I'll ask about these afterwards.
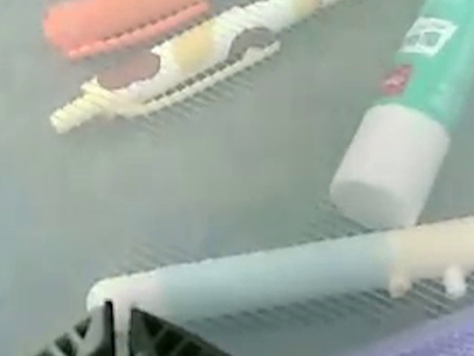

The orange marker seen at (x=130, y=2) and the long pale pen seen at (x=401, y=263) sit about 91 mm from each other.
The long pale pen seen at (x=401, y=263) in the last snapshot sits 167 mm from the camera.
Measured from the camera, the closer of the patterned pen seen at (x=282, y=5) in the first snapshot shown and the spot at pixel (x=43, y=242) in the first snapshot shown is the spot at pixel (x=43, y=242) in the first snapshot shown.
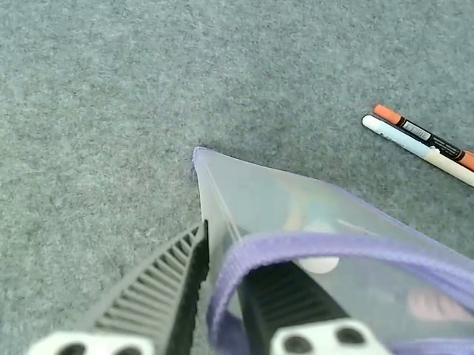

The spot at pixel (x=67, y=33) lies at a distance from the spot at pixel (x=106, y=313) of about 286 mm.
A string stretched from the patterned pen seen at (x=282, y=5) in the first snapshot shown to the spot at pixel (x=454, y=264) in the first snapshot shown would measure 78 mm.
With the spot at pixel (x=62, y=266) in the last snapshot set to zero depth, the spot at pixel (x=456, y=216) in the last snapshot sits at 68 mm.
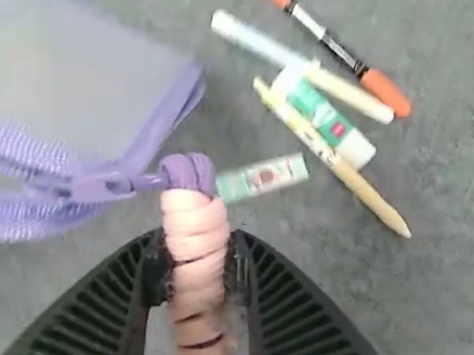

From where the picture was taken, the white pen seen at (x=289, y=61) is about 329 mm away.
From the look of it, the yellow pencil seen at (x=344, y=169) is 318 mm from the camera.
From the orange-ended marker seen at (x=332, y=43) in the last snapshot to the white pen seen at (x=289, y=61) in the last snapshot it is 36 mm.
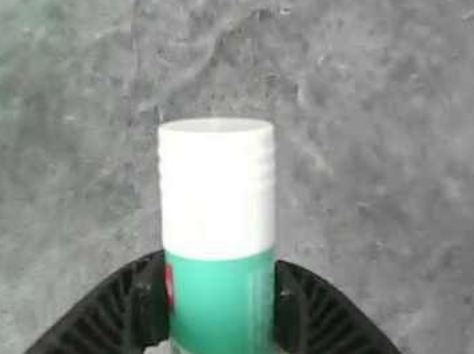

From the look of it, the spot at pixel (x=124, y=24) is 188 mm from the camera.
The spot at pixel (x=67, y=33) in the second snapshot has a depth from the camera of 293 mm.
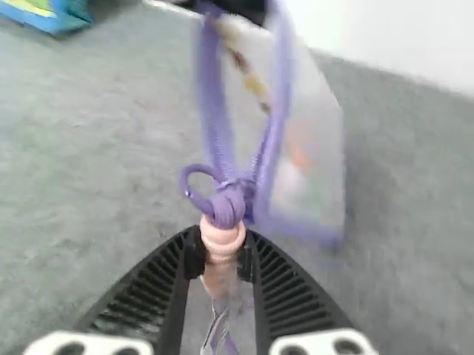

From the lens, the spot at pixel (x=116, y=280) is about 289 mm away.
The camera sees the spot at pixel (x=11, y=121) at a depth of 407 mm.
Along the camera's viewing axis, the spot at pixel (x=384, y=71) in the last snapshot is 427 mm out.
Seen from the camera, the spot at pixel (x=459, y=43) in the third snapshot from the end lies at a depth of 354 mm.
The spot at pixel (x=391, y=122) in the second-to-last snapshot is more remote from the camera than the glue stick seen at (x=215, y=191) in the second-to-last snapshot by 79 mm.
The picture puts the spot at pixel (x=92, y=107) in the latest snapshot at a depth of 415 mm.
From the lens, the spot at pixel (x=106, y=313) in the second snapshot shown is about 87 mm away.
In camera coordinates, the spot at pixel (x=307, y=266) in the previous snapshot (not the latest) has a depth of 201 mm.
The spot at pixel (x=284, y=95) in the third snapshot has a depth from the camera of 323 mm.
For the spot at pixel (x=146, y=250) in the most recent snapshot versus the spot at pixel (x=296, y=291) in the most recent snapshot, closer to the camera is the spot at pixel (x=296, y=291) in the most recent snapshot.
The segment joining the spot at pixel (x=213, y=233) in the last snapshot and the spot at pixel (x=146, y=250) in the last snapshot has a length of 204 mm.
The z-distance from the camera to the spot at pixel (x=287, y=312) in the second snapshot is 89 mm.
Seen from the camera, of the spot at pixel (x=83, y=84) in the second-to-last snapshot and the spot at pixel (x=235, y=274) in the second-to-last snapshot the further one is the spot at pixel (x=83, y=84) in the second-to-last snapshot.
